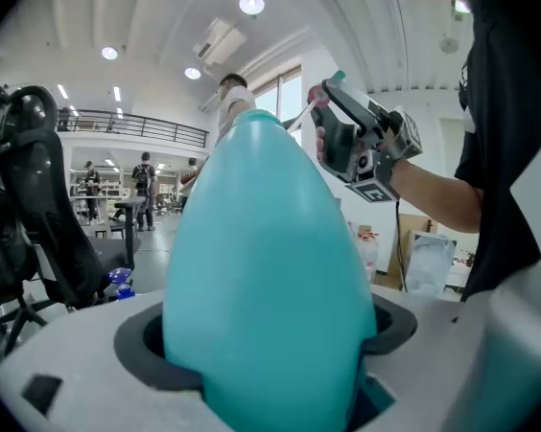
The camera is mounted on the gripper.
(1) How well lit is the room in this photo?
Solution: The room is brightly lit, with ceiling lights on and a bright window.
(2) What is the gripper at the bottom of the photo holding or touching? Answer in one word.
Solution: Bottle
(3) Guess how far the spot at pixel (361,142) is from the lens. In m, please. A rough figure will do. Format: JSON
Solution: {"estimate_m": 0.2}
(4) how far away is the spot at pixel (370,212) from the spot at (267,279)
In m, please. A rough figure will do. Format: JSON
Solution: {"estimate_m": 2.5}
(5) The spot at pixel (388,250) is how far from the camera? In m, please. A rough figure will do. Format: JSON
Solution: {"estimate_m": 1.8}
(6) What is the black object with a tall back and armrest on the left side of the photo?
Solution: It is an office chair.
